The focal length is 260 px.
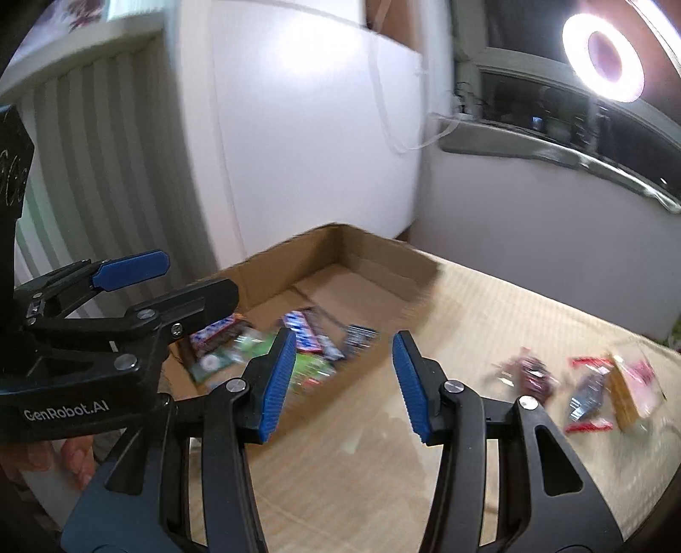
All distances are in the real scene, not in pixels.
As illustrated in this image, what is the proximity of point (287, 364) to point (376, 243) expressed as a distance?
0.226 m

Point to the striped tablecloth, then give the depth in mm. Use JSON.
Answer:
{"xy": [490, 319], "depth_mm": 262}

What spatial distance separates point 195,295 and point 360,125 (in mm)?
436

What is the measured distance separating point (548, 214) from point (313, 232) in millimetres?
639

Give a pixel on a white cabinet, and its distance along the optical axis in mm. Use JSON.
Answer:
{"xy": [298, 128], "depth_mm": 322}

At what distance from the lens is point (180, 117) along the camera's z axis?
7.35 inches

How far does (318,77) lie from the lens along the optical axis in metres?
0.309

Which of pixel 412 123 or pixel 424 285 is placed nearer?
pixel 424 285

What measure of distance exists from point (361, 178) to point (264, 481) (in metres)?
0.494

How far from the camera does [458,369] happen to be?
216mm

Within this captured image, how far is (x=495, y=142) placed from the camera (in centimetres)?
54.5

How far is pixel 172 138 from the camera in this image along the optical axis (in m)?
0.220

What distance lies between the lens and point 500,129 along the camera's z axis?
0.523 metres

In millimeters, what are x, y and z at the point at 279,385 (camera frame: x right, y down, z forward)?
(-22, 42, 86)

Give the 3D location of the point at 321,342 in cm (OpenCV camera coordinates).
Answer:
(-1.8, 6.6, 23.1)

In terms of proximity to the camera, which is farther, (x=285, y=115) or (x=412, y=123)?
(x=412, y=123)

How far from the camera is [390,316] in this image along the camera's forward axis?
274 mm

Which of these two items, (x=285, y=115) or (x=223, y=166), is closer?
(x=223, y=166)

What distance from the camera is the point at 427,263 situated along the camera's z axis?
259mm
